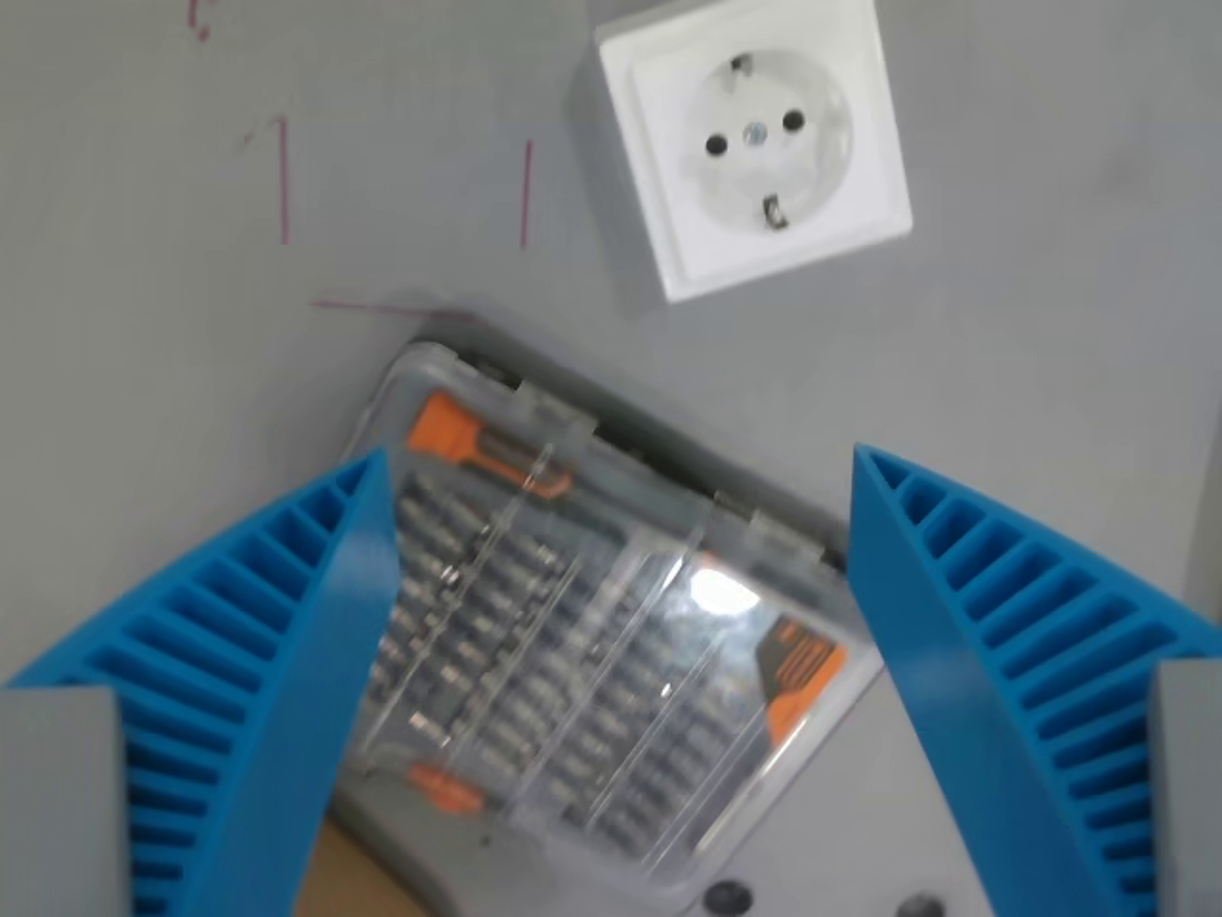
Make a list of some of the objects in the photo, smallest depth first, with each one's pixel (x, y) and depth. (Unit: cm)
- white power socket: [760, 138]; 28.2 cm
- clear plastic screwdriver kit: [587, 650]; 35.2 cm

